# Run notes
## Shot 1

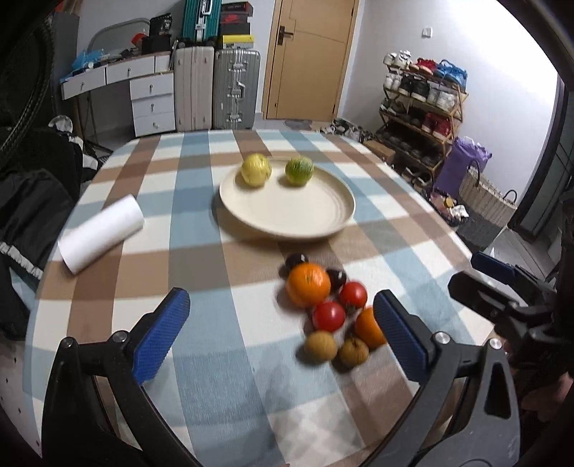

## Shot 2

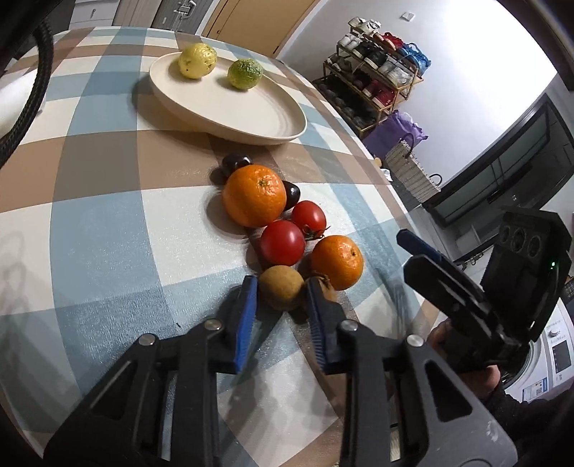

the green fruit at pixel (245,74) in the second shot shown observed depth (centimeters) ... 23.0
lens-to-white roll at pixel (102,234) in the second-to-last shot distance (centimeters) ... 20.0
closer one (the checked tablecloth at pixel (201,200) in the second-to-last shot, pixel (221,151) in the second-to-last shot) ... checked tablecloth at pixel (201,200) in the second-to-last shot
